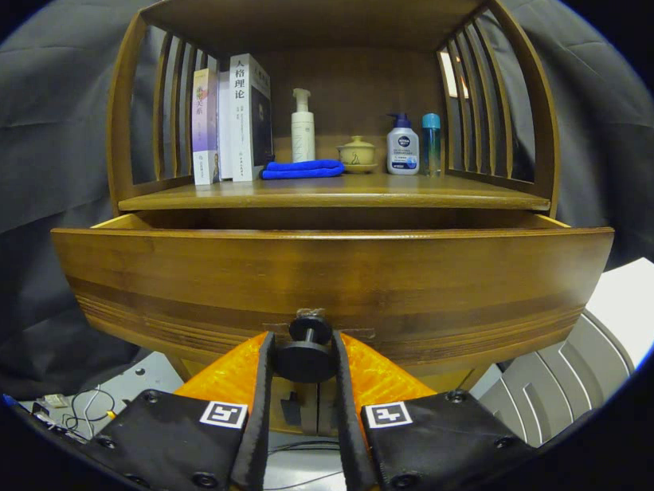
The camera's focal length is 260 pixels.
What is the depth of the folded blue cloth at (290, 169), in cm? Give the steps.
Actual size ≈ 13.9 cm
Edges: (261, 171), (345, 167)
Size in pixels = √((345 − 261)² + (171 − 167)²) = 84 px
Depth = focal length × actual size ÷ size in pixels = 260 × 13.9 ÷ 84 = 43.0 cm
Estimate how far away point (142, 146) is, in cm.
76.3
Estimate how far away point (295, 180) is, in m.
0.38
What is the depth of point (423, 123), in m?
0.44
